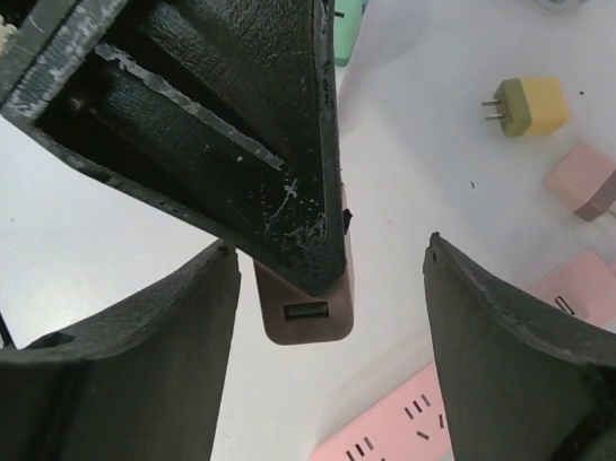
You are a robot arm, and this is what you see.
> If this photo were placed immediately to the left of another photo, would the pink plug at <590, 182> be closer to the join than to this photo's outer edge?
yes
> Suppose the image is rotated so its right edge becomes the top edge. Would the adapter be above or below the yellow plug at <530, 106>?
below
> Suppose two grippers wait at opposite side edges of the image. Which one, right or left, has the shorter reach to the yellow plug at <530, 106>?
right
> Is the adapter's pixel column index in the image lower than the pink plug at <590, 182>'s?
yes
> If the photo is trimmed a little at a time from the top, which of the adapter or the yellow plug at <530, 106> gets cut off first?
the yellow plug
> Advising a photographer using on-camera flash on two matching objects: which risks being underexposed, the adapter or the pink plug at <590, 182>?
the pink plug
